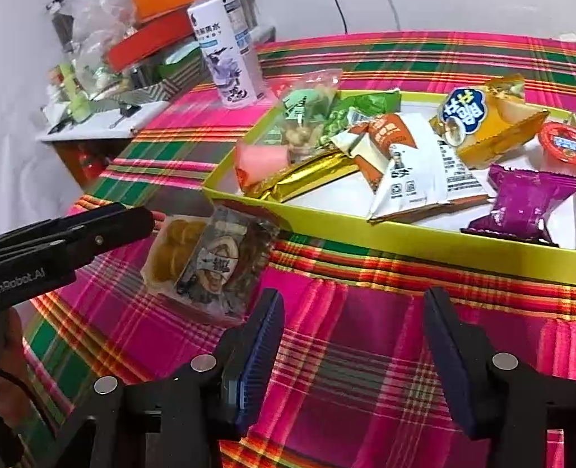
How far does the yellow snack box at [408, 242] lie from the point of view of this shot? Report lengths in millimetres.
195 millimetres
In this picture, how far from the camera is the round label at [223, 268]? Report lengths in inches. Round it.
9 inches
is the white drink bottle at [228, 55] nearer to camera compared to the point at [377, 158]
no
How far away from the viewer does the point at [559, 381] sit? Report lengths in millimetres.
60 millimetres
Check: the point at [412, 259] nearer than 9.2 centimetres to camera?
no
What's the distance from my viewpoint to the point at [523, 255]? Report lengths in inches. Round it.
6 inches
